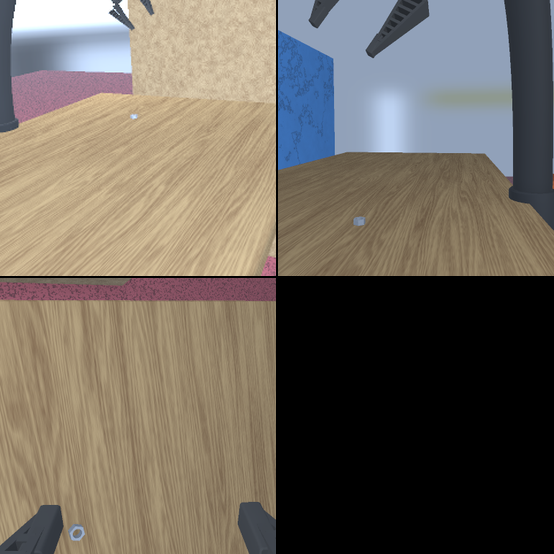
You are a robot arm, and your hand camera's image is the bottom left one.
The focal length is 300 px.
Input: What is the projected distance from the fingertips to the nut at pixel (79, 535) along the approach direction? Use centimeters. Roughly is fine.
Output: 18 cm
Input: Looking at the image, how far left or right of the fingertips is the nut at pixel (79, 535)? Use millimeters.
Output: 81 mm to the left
